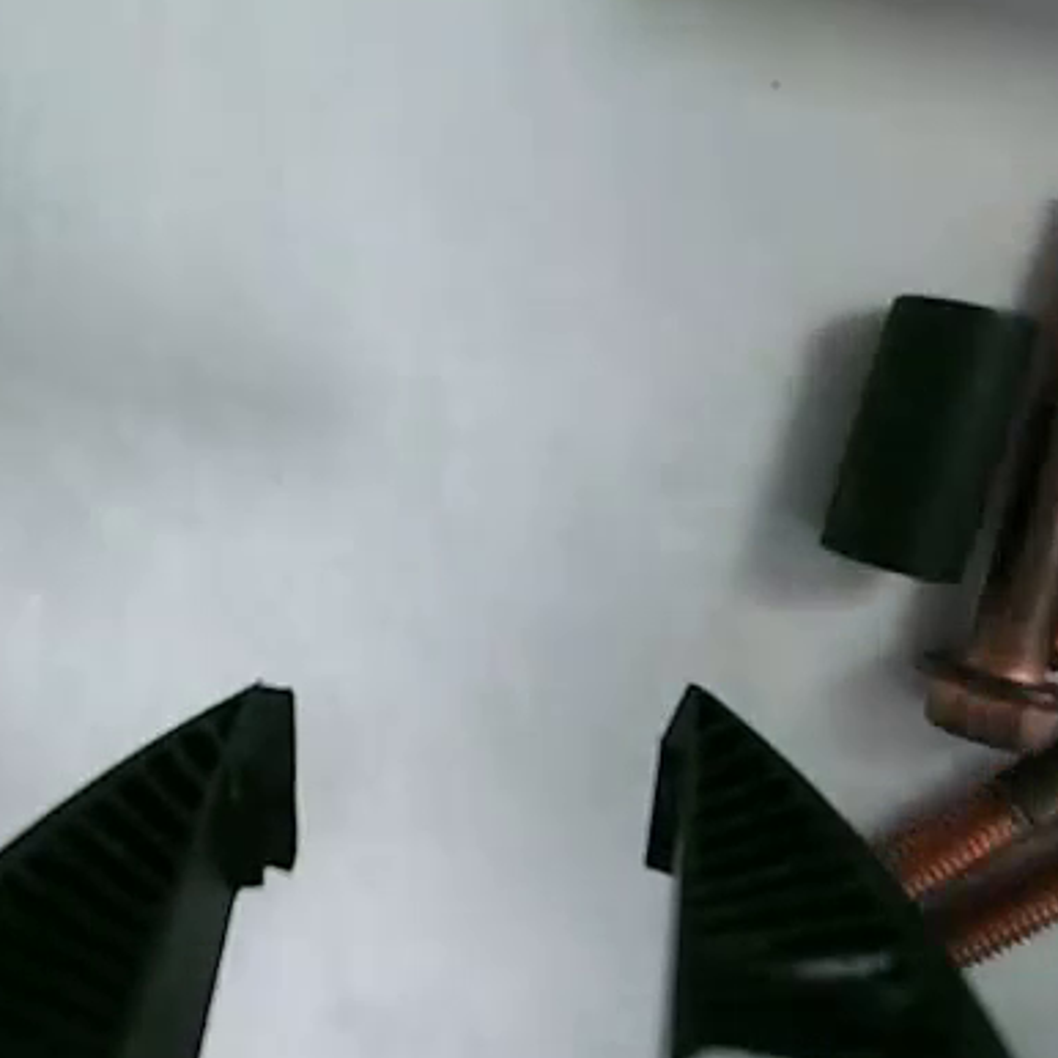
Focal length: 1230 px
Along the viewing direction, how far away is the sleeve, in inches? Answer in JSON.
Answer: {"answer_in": 6.2}
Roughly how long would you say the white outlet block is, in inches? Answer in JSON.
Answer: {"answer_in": null}
